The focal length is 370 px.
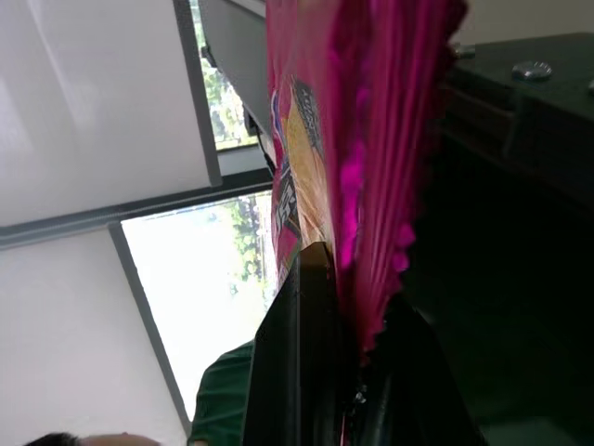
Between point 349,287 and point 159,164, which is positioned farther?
point 159,164

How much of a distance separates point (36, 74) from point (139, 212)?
329mm

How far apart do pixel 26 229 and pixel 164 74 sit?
45.5cm

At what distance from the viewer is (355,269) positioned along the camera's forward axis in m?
0.066

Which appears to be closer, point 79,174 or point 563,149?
point 563,149

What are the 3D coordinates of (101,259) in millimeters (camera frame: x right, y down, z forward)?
(-462, 84, 858)

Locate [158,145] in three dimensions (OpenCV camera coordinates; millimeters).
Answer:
(-307, -175, 807)

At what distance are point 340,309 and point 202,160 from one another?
83.7 cm

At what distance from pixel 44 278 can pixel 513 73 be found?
994 mm

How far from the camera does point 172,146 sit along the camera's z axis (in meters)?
0.819

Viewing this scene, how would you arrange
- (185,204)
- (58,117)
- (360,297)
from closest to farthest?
(360,297) < (58,117) < (185,204)

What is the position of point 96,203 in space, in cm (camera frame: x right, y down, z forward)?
(-45.3, -4.8, 82.1)

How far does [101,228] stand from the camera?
826 mm

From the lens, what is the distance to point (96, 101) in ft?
2.383

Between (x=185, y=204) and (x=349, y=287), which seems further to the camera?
(x=185, y=204)

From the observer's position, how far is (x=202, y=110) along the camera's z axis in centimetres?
80.9

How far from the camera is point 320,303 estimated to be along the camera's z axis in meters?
0.068

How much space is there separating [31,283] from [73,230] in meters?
0.171

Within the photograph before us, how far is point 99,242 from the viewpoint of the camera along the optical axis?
2.758ft

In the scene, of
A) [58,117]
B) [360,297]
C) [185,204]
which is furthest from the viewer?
[185,204]

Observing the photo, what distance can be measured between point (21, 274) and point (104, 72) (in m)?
0.492

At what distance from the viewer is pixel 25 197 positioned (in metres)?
0.771

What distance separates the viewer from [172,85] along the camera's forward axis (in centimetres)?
76.1
